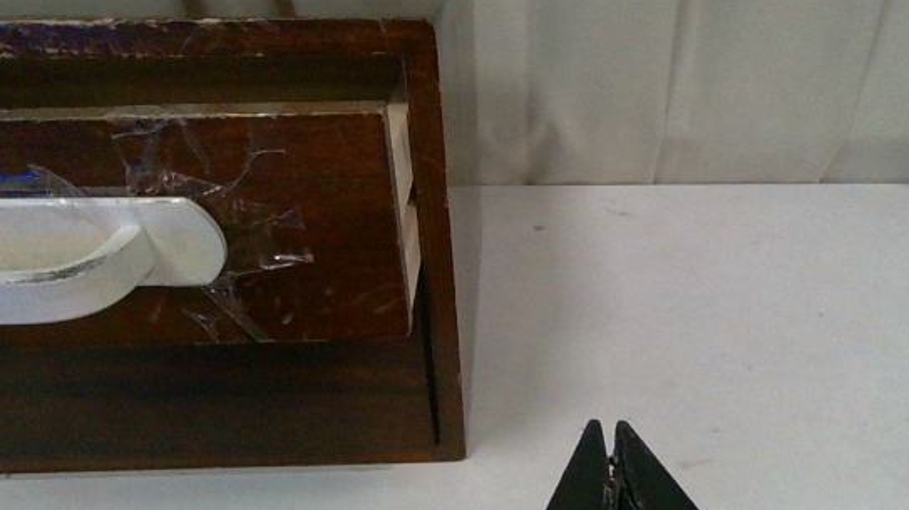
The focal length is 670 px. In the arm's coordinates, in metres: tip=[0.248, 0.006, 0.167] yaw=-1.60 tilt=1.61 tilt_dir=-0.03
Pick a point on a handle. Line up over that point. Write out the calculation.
Handle: at (61, 275)
Spot straight below the gripper: below the picture
Offset right in the picture ≈ -0.133 m
Offset up in the picture ≈ 0.075 m
Picture right, in the arm's axes = (cos(yaw), sin(yaw)) = (cos(-1.60), sin(-1.60)) = (-0.029, -1.000)
Picture up, in the arm's axes = (-sin(yaw), cos(yaw)) = (1.000, -0.029)
Move = offset right * picture right + offset up * picture up = -0.133 * (-0.029, -1.000) + 0.075 * (1.000, -0.029) = (0.079, 0.131) m
Goal = tip + move = (0.248, 0.006) + (0.079, 0.131) = (0.327, 0.137) m
Distance to move = sqrt(0.079^2 + 0.131^2) = 0.153 m
Lined up before moving (within 0.02 m)? 0.153 >= 0.02, so no
